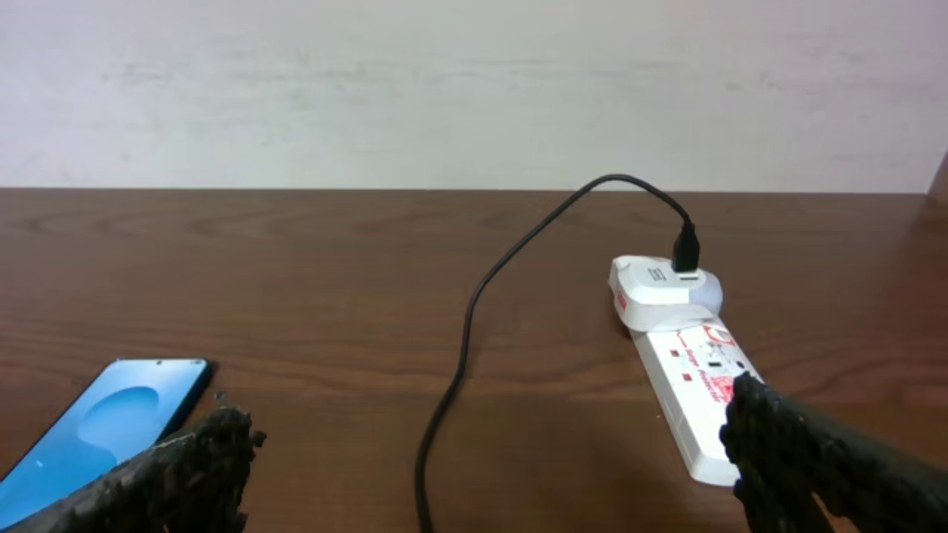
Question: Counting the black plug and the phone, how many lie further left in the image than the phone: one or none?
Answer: None

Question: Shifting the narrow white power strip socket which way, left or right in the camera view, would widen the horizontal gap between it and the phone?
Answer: Right

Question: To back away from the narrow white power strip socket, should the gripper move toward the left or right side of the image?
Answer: Left

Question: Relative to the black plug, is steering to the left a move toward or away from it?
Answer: Away from

